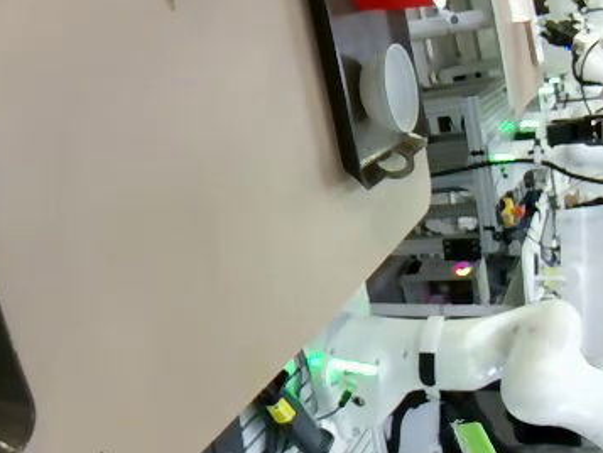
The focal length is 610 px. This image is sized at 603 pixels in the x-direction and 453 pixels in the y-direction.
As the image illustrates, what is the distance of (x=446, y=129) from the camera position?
2.554m

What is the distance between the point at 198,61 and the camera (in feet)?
1.627

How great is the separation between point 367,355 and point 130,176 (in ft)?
1.984

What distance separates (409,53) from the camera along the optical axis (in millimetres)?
921

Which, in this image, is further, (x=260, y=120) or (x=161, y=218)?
(x=260, y=120)

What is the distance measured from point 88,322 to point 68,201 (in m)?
0.080

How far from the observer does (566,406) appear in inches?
28.97

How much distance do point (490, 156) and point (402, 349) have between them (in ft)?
4.975

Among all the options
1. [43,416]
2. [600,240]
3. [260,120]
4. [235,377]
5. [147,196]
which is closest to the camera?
[43,416]

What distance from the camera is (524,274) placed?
2.285m

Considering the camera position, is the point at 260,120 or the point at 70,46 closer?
the point at 70,46

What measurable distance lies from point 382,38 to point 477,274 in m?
2.135

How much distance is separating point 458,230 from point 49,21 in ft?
8.260

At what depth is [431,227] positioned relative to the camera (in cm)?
280.2

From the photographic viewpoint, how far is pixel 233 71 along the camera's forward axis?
1.774ft

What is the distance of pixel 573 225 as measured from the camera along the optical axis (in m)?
2.418

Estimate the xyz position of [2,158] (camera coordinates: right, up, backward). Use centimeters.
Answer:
(-17.5, 4.0, -32.8)

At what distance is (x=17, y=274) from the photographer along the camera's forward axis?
1.100 feet

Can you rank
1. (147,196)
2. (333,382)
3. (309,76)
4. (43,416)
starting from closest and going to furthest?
(43,416)
(147,196)
(309,76)
(333,382)

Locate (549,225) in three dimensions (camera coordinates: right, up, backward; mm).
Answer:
(1111, 3, -2591)

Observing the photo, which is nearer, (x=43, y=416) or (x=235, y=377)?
(x=43, y=416)

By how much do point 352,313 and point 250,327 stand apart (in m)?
0.495

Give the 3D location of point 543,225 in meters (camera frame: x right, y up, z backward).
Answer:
(1.063, 0.003, -2.556)
